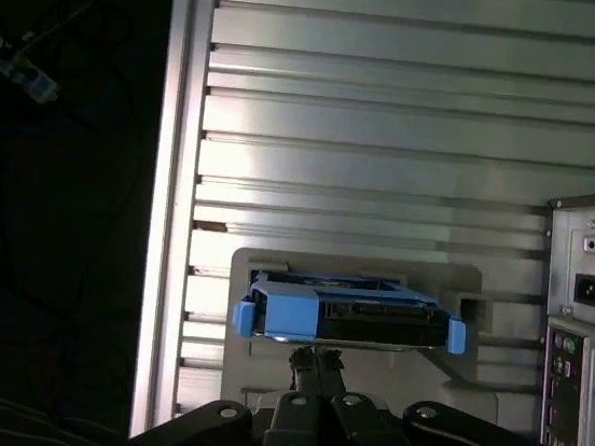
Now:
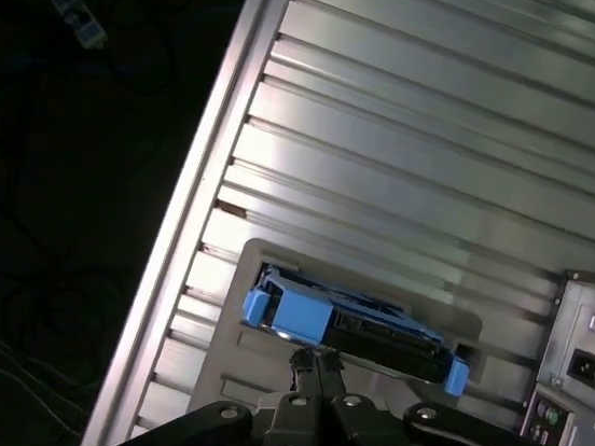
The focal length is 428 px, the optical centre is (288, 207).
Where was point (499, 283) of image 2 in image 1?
[489, 230]
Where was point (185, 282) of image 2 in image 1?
[184, 308]
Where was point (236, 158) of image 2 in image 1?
[203, 176]
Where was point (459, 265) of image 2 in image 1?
[446, 223]
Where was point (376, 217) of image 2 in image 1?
[353, 197]
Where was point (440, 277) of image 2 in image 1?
[430, 239]
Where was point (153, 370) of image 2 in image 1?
[175, 401]
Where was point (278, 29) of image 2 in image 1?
[210, 39]
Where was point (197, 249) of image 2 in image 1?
[188, 273]
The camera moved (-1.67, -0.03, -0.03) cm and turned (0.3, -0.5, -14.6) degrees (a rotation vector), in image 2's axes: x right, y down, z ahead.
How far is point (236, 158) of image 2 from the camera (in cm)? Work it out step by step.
In image 1: (203, 176)
Lens distortion: small
With the camera's turn undone = (203, 176) rotated by (-0.3, 0.5, 14.6) degrees = (217, 158)
Parallax in x = 217 - 236 = -19 px
Pixels from centre = 217 - 288 = -71 px
Depth = (focal length · move right - pixels from centre · move ahead) / parallax = (428 · (-1.67) - (-71) · (-0.03)) / (-19) = (-714.76 - 2.13) / (-19) = -716.89 / (-19) = 37.7 cm
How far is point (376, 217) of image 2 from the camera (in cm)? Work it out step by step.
In image 1: (353, 197)
Lens distortion: small
With the camera's turn undone = (353, 197) rotated by (-0.3, 0.5, 14.6) degrees = (357, 216)
Parallax in x = 357 - 376 = -19 px
Pixels from centre = 357 - 288 = 69 px
Depth = (focal length · move right - pixels from centre · move ahead) / parallax = (428 · (-1.67) - 69 · (-0.03)) / (-19) = (-714.76 - (-2.07)) / (-19) = -712.69 / (-19) = 37.5 cm
